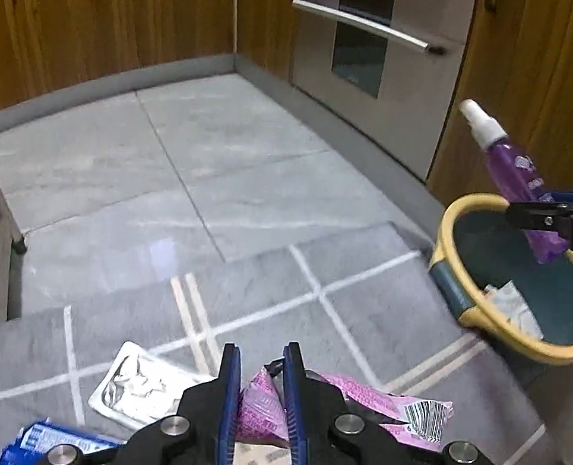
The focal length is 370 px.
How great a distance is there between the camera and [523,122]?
0.490m

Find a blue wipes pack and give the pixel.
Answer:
(37, 449)

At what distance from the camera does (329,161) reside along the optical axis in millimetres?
992

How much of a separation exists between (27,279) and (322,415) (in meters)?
0.758

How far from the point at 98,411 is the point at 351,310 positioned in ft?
0.814

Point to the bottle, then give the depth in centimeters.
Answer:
(512, 177), 21.3 centimeters

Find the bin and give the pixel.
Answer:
[458, 247]

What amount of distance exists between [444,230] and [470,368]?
0.526ft

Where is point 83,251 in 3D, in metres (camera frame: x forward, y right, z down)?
(0.678, -0.422, 0.032)

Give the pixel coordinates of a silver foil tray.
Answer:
(138, 392)

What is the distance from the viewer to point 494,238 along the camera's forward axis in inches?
19.32

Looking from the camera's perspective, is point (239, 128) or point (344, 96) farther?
point (239, 128)

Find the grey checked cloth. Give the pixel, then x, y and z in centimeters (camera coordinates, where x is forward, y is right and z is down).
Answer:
[351,294], at (36.0, 6.6, 6.1)

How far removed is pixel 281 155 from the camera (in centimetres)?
99.9

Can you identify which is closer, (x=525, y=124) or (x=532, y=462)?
(x=532, y=462)

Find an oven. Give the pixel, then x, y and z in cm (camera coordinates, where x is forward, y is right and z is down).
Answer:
(370, 26), at (67.1, 18.3, -43.6)

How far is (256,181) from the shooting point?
2.928 ft

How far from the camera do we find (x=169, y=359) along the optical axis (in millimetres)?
290

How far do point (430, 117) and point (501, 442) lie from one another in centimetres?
61.0

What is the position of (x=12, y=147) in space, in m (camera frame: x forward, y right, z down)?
(1.008, -0.960, -0.331)

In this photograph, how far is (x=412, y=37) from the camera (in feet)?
2.097

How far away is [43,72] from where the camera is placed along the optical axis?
1.059m

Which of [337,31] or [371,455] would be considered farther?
[337,31]
